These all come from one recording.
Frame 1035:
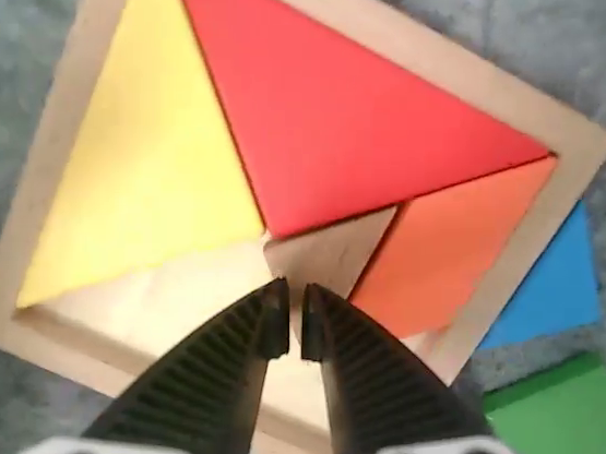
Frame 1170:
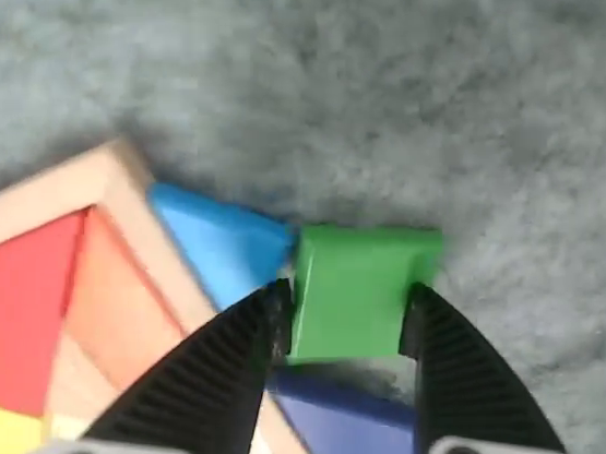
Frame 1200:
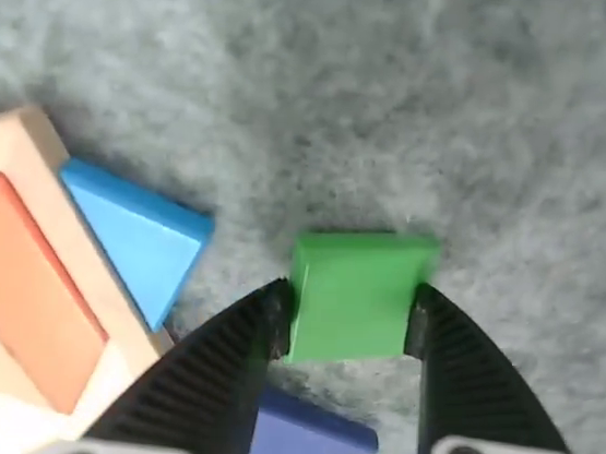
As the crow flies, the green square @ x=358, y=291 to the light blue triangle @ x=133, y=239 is 5.2 centimetres.
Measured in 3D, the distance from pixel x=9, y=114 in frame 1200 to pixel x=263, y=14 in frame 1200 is 5.4 centimetres.
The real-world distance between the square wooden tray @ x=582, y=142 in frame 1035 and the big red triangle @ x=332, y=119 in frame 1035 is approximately 5.8 centimetres.
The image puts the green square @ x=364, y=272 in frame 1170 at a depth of 11.1 centimetres.
